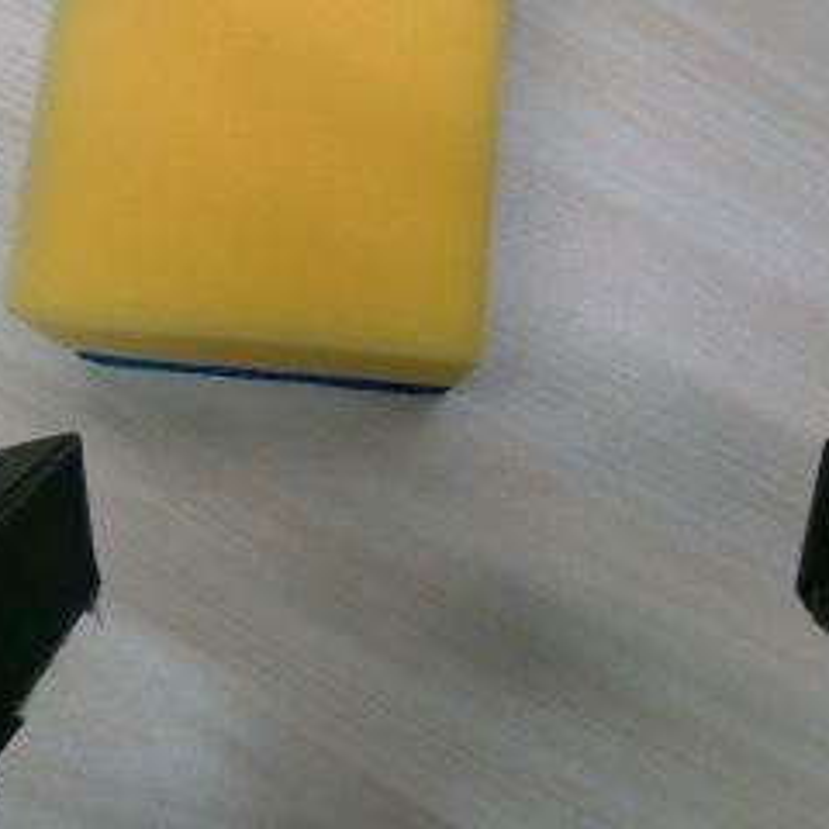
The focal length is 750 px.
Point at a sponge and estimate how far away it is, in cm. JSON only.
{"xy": [250, 236], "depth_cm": 10.6}
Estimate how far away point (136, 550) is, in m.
0.13
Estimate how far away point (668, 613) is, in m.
0.14
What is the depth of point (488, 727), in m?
0.13
